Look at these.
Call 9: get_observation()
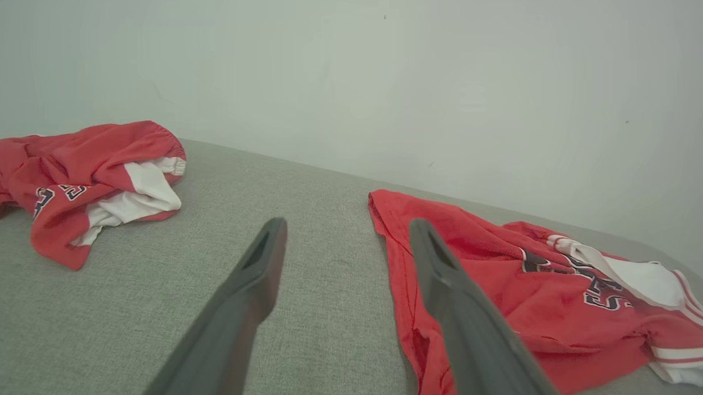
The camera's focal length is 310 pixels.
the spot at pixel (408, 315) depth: 248 mm
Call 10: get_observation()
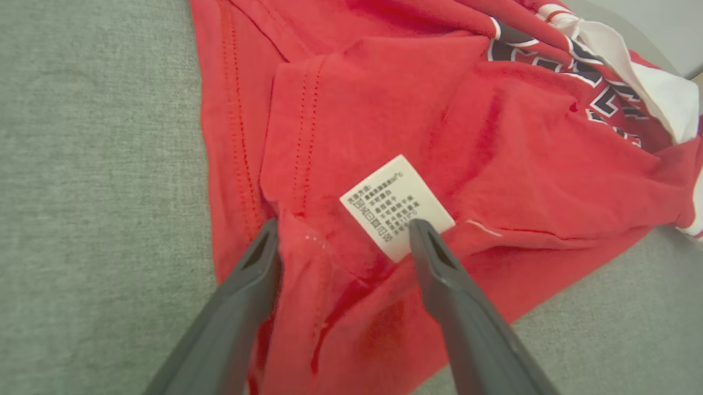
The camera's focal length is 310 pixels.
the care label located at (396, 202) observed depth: 109 mm
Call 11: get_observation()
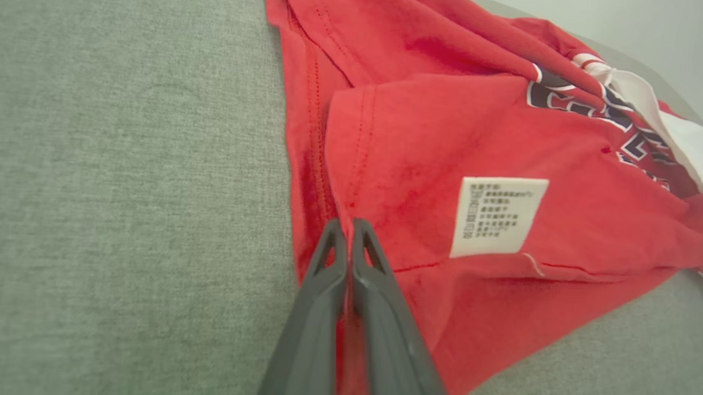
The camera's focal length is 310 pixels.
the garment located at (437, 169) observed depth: 150 mm
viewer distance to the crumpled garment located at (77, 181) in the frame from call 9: 254 mm
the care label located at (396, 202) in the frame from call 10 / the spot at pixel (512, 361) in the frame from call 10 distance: 60 mm
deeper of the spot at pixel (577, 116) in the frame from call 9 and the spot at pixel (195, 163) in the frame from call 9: The spot at pixel (577, 116) in the frame from call 9
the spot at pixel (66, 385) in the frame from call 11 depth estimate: 75 mm
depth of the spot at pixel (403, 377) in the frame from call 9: 207 mm
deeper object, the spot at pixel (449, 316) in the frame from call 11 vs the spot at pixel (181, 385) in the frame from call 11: The spot at pixel (449, 316) in the frame from call 11
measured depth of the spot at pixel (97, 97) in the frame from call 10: 105 mm
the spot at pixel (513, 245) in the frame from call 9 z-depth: 338 mm
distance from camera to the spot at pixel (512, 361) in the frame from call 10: 60 mm
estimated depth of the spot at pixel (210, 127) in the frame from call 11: 124 mm
